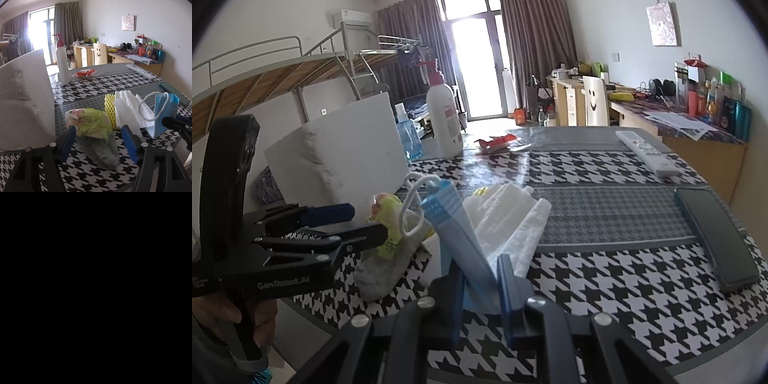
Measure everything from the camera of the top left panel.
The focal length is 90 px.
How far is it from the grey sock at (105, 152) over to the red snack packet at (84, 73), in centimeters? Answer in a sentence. Taking depth into account, the grey sock at (105, 152) and the red snack packet at (84, 73) are 31.3 cm apart.
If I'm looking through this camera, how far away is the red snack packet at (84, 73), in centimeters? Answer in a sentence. Measured from the camera, the red snack packet at (84, 73) is 37.0 cm away.
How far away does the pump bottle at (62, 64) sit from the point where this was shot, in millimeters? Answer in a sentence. The distance between the lens and the pump bottle at (62, 64) is 293 mm.
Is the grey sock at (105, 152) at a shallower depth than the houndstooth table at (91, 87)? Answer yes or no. yes
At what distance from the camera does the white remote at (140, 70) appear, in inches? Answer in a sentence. Relative to the camera, the white remote at (140, 70) sits at a depth of 16.7 in.
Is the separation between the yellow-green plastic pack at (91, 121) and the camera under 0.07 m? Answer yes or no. no
